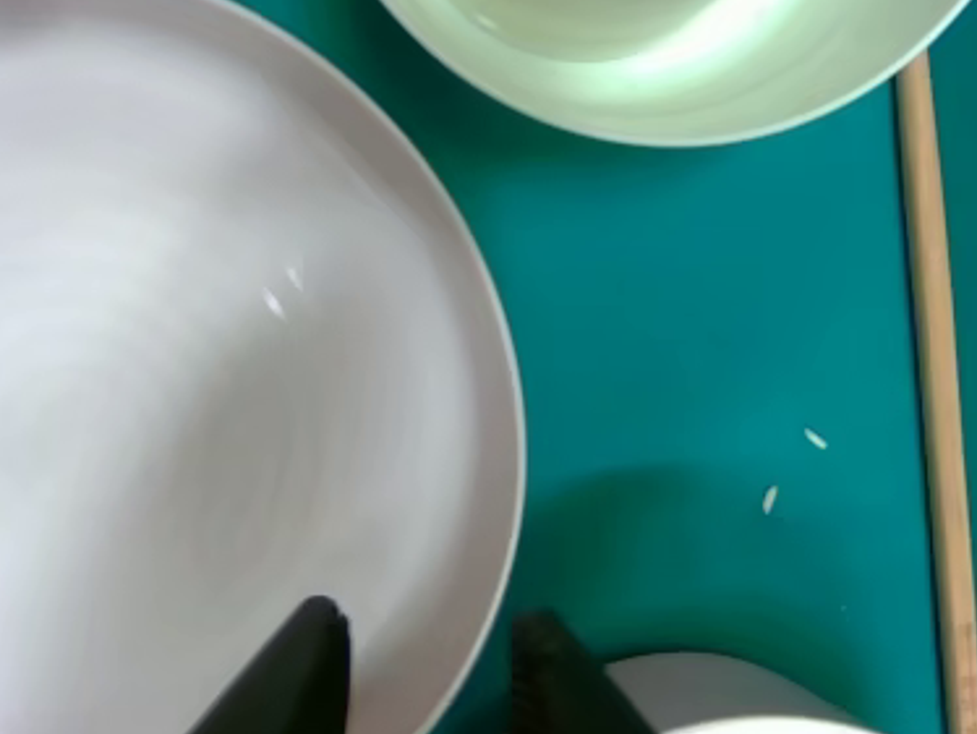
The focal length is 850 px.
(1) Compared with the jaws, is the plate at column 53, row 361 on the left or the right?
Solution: left
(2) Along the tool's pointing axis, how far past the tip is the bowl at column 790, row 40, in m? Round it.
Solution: 0.10 m
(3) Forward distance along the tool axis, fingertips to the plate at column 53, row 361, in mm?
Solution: 90 mm
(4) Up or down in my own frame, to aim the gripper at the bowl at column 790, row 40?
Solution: up
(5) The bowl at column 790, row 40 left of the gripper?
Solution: no
